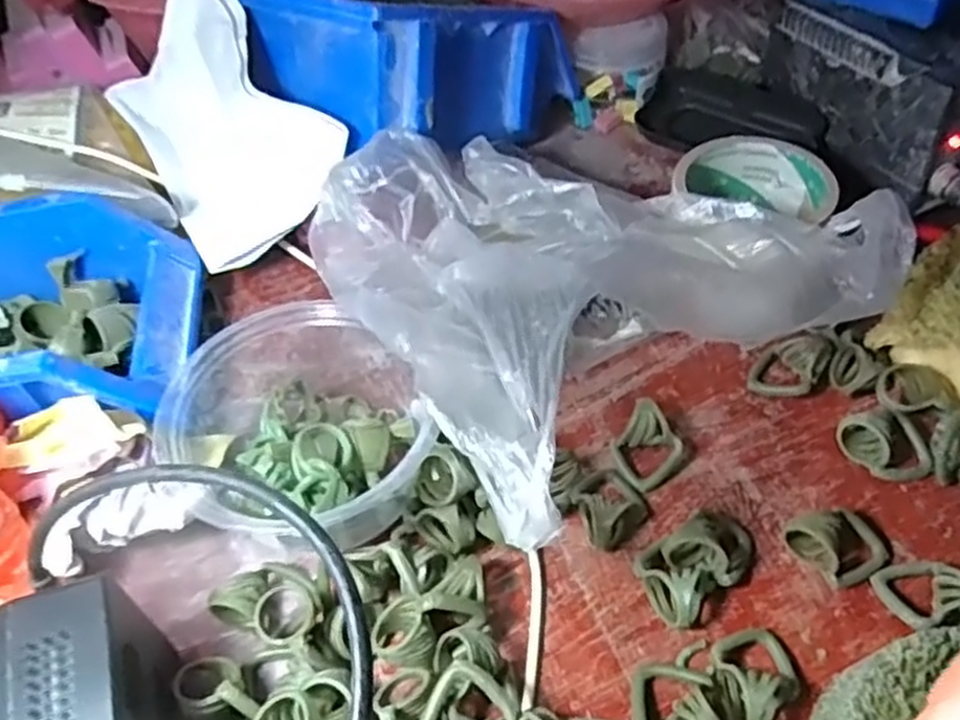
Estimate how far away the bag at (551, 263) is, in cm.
35.5
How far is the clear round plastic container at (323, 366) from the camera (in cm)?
33.9
